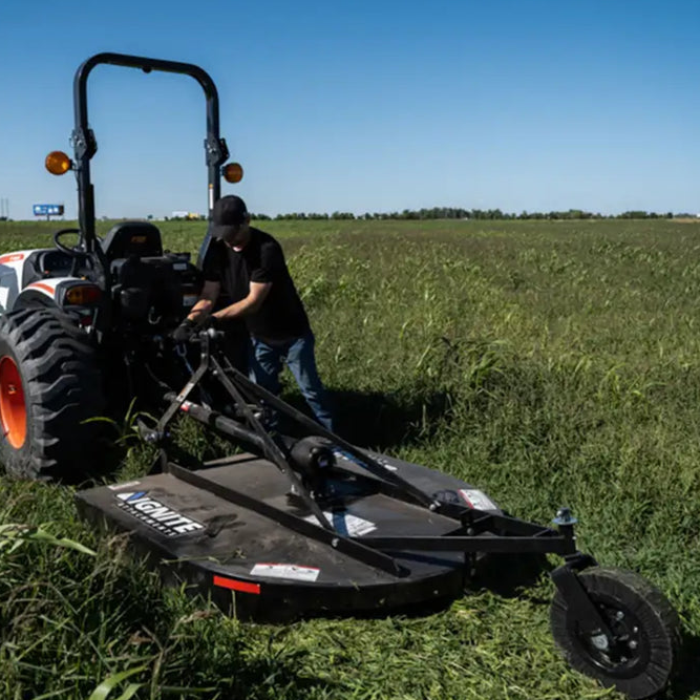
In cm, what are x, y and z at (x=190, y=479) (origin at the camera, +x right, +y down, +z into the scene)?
(-79, 64, 423)

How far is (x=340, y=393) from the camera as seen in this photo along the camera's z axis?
6451 millimetres

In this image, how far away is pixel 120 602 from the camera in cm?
281

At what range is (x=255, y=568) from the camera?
10.9ft

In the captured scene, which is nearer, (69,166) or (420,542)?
(420,542)

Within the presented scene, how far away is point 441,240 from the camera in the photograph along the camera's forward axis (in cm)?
2315

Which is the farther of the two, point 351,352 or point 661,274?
point 661,274

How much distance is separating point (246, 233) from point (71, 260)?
1417mm

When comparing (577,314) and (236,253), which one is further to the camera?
(577,314)

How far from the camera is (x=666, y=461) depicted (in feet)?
15.8

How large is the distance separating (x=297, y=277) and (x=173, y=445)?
23.1 ft

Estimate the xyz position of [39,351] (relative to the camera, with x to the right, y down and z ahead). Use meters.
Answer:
(-1.64, 0.01, 4.51)

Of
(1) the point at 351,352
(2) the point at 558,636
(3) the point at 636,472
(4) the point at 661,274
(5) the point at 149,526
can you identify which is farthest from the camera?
(4) the point at 661,274

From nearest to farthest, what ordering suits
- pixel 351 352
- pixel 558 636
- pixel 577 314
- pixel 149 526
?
pixel 558 636
pixel 149 526
pixel 351 352
pixel 577 314

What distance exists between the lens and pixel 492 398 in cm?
577

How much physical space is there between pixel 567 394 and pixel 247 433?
8.87 ft

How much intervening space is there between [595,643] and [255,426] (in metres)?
1.73

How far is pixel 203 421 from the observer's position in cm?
420

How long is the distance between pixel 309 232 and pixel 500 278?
23.4m

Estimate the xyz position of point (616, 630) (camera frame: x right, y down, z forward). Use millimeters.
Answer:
(912, 959, 2905)

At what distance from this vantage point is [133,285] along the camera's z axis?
489cm

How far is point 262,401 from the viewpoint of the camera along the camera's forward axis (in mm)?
4661

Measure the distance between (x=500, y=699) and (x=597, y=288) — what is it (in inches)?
415
